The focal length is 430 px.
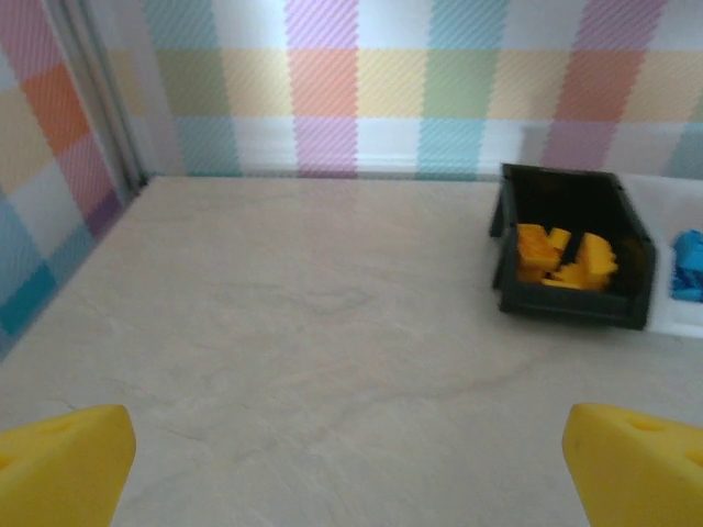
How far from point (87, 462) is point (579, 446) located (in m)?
0.096

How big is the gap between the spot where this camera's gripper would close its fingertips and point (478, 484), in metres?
0.243

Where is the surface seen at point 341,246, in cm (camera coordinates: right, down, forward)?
(-0.5, -2.1, 49.3)

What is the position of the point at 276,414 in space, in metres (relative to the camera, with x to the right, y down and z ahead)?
(-0.053, 0.115, 0.331)

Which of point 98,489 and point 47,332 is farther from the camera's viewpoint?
point 47,332

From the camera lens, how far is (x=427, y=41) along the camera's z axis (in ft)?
1.720

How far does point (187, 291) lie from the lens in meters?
0.438

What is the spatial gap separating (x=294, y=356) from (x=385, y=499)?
5.42 inches

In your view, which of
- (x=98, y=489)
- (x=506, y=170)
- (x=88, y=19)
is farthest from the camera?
(x=88, y=19)

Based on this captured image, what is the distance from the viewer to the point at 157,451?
0.309 meters

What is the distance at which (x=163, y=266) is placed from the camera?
47.0 cm

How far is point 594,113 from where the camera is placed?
562mm

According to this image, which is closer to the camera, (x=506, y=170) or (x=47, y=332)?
(x=47, y=332)

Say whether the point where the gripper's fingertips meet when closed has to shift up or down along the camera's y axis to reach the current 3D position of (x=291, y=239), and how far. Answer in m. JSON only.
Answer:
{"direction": "up", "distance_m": 0.064}

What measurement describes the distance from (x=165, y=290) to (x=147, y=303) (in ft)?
0.074

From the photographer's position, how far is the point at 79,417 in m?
0.082

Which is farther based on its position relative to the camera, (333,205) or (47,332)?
(333,205)

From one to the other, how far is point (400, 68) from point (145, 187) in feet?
1.365

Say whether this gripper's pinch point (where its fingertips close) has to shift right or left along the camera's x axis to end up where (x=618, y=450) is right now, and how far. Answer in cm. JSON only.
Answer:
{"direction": "right", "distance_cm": 4.8}

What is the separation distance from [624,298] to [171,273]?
0.434 m

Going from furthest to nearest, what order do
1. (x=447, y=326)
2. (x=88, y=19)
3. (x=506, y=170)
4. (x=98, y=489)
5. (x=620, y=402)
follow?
1. (x=88, y=19)
2. (x=506, y=170)
3. (x=447, y=326)
4. (x=620, y=402)
5. (x=98, y=489)

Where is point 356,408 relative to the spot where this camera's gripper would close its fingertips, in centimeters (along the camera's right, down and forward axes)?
(0.8, 7.7, 24.2)

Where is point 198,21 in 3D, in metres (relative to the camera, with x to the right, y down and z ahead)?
(-0.181, -0.301, 0.528)

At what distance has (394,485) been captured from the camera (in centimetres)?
28.9

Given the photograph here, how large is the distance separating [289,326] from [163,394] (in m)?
0.120

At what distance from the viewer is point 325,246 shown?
49.3cm

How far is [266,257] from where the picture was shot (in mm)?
479
